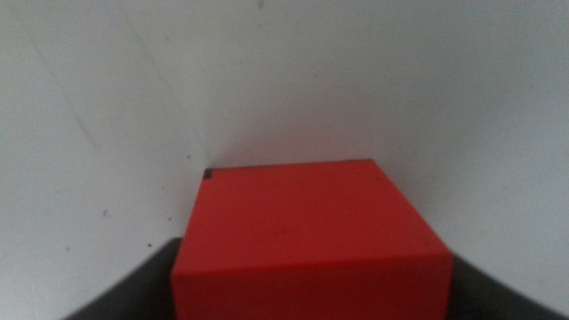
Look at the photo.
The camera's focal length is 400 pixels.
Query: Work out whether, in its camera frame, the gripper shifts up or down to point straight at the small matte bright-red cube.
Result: Go up to aim at the small matte bright-red cube.
